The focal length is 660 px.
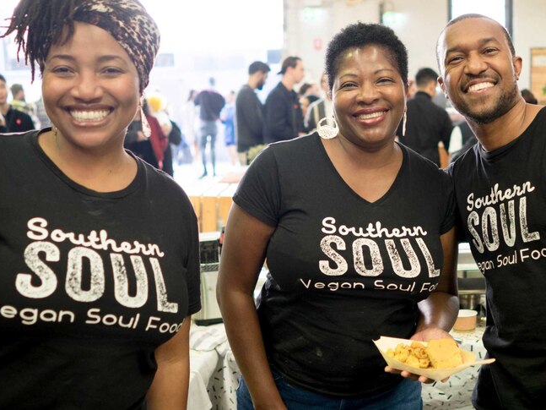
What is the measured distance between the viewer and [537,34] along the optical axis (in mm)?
12506

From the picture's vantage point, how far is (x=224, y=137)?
40.1 ft

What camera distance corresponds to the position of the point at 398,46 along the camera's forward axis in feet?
5.72

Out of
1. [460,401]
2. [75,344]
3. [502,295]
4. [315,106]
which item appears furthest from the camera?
[315,106]

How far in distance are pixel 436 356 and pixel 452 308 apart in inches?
13.1

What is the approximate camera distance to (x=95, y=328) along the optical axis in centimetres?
125

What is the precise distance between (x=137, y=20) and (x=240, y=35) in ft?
35.7

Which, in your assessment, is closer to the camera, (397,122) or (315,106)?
(397,122)

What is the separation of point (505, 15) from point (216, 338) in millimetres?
11882

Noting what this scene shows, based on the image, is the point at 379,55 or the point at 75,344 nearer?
the point at 75,344

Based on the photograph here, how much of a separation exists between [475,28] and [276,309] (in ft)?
2.94

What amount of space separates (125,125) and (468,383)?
1.67 m

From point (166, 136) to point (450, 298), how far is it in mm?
4276

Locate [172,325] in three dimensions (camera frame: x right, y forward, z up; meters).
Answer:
(-0.21, 1.37, -0.25)

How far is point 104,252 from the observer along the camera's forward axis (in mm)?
1270

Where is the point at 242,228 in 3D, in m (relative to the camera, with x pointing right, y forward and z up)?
(-0.08, 1.70, -0.06)

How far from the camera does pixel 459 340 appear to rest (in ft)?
7.77

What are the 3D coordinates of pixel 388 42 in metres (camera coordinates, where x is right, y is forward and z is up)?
(0.30, 1.72, 0.43)

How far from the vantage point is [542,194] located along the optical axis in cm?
151

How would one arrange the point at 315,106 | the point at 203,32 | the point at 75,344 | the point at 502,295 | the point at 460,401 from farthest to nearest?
the point at 203,32
the point at 315,106
the point at 460,401
the point at 502,295
the point at 75,344

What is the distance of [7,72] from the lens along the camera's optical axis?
10673 millimetres

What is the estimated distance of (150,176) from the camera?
1450 millimetres

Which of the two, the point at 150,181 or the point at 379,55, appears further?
the point at 379,55
